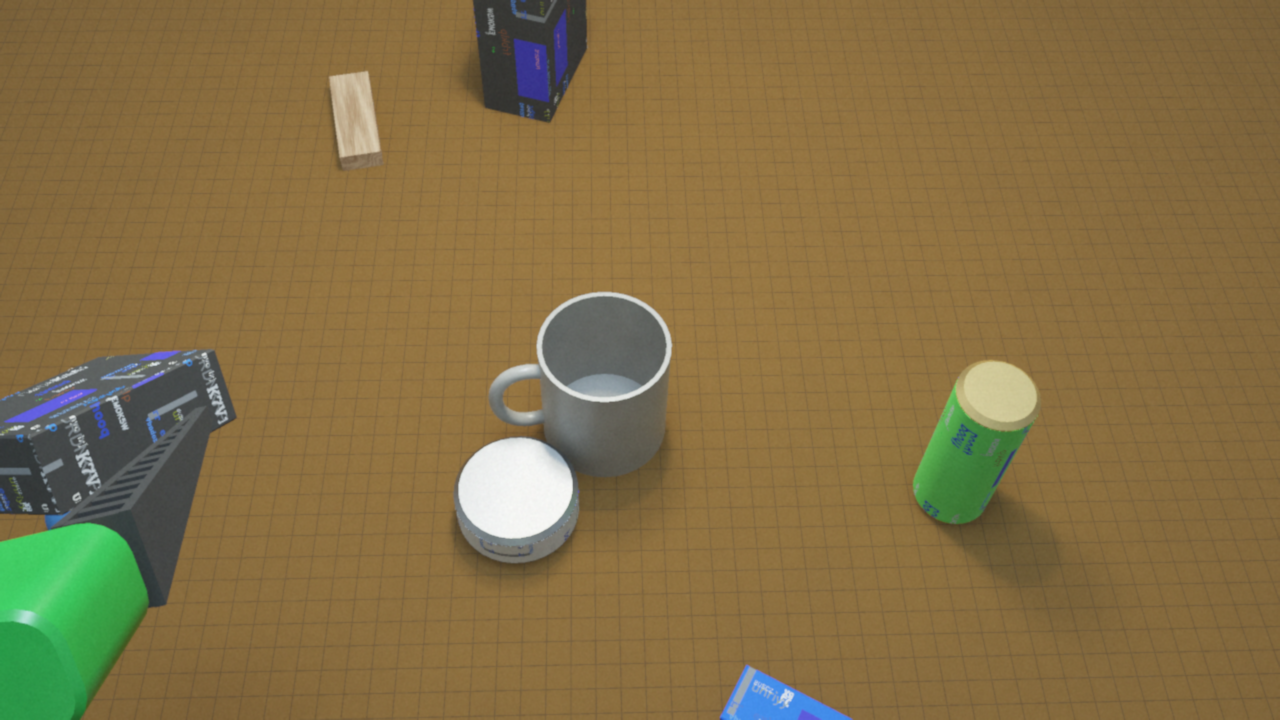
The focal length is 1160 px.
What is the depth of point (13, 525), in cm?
80.6
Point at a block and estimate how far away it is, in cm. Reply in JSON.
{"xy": [355, 121], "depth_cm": 101.6}
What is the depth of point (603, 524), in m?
0.82
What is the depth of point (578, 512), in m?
0.82
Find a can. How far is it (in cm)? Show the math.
Pixel: (516, 499)
Opposite edges: (516, 436), (516, 562)
Apparent span = 562 - 436 = 126 px
Physical span ≈ 8.8 cm
Depth = focal length · physical span / apparent span = 1160 · 8.8 / 126 = 81.0 cm
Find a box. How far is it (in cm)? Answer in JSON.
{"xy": [98, 424], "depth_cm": 39.9}
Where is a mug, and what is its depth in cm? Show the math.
Pixel: (603, 365)
Opposite edges: (554, 446), (648, 307)
Apparent span = √((648 - 554)² + (446 - 307)²) = 168 px
Physical span ≈ 11.9 cm
Depth = focal length · physical span / apparent span = 1160 · 11.9 / 168 = 82.2 cm
